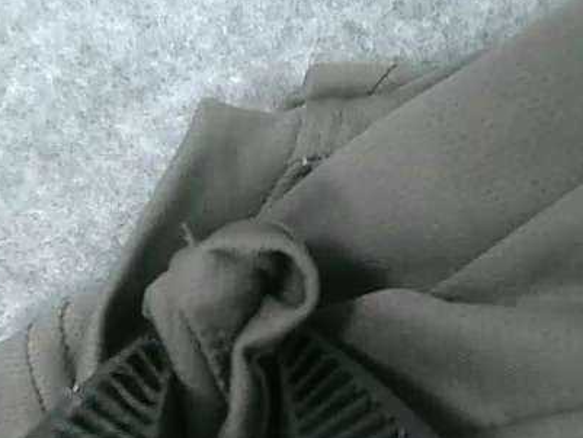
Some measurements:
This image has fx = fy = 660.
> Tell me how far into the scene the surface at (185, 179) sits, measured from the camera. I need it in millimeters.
123mm.
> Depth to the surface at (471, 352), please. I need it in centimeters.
11.8cm.
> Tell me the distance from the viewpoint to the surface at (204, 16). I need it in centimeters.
13.3cm.
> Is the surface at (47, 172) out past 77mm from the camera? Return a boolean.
True
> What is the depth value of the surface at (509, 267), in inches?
4.7in.
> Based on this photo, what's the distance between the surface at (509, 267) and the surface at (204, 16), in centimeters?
7.6cm.
